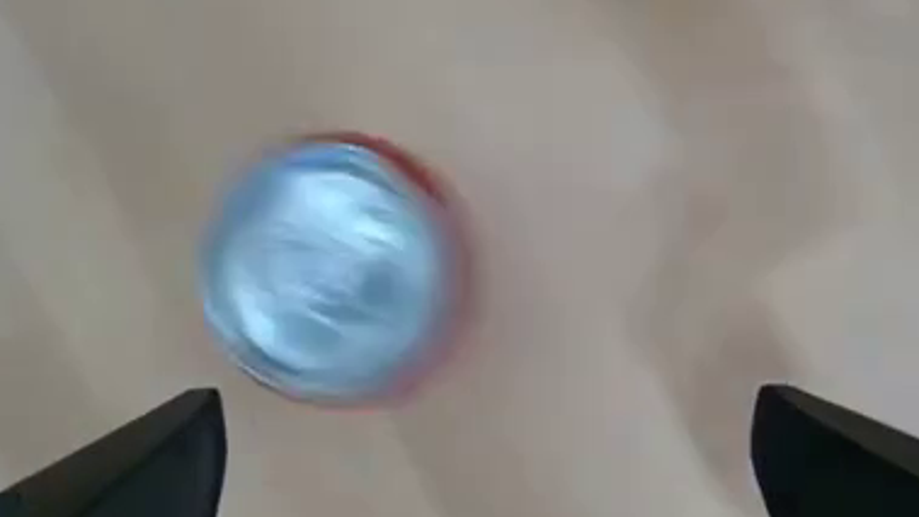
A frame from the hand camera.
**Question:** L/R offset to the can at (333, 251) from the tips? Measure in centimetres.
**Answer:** left 2.7

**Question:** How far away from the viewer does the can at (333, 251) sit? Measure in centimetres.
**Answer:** 16.7

